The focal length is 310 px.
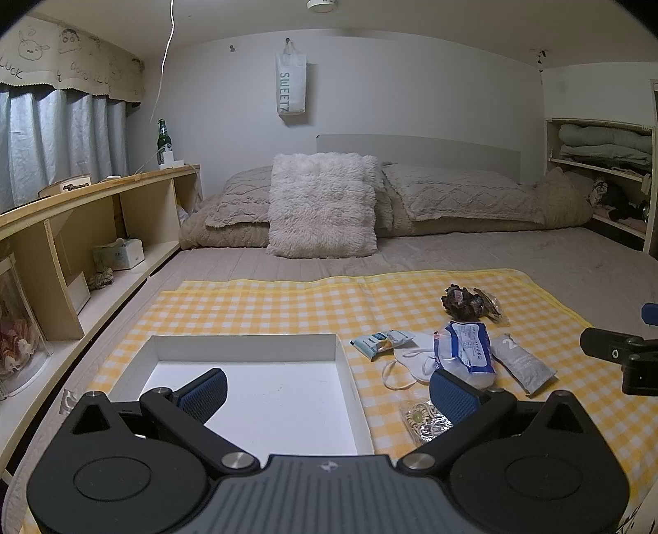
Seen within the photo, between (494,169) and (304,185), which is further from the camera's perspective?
(494,169)

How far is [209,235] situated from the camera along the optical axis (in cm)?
103.3

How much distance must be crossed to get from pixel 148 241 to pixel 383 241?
0.91 metres

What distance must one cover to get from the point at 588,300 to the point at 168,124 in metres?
1.77

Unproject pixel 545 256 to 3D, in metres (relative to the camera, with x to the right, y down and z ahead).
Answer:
(0.784, -0.154, 0.894)

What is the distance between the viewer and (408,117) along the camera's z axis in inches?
49.83

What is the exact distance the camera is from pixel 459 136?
1.32 m

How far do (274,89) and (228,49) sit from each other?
1.070 feet

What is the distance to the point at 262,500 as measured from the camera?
4.8 cm

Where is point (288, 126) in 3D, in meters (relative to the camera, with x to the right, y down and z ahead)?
(-0.184, -0.794, 1.240)

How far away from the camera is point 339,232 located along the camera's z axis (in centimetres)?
93.3

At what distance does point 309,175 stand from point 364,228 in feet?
0.82

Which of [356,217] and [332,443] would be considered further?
[356,217]

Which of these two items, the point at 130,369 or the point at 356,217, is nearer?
the point at 130,369

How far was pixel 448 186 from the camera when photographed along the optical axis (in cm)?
113.6

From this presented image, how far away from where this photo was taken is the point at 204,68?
1042 millimetres

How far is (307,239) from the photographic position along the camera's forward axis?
37.14 inches

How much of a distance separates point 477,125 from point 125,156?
174.6cm

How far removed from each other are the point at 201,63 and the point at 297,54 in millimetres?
459

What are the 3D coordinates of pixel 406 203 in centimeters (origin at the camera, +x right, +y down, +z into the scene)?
(30.5, -37.1, 112.3)

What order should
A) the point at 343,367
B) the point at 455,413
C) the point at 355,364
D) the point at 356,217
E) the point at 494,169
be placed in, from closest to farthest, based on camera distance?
the point at 455,413
the point at 343,367
the point at 355,364
the point at 356,217
the point at 494,169

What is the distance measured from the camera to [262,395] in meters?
0.41

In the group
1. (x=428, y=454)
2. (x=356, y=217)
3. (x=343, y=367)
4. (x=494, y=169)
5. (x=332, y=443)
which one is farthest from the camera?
(x=494, y=169)
